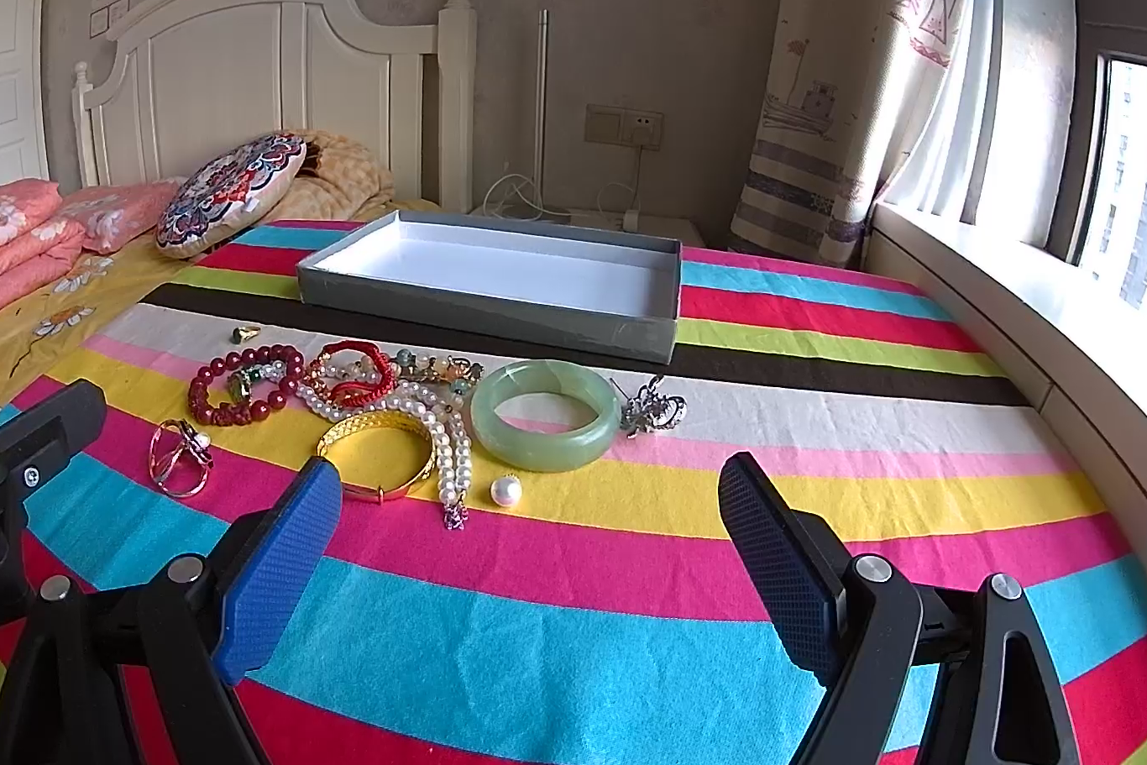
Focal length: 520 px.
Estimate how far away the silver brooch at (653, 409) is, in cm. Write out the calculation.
Physical size: about 3.3 cm
Edges: (627, 436), (669, 394)
Size in the image = sqrt((669 - 627)^2 + (436 - 394)^2) = 59 px
Distance from the camera = focal length * physical size / size in the image = 520 * 3.3 / 59 = 29.1 cm
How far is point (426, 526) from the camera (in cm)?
21.2
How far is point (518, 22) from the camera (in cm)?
102.3
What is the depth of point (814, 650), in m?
0.06
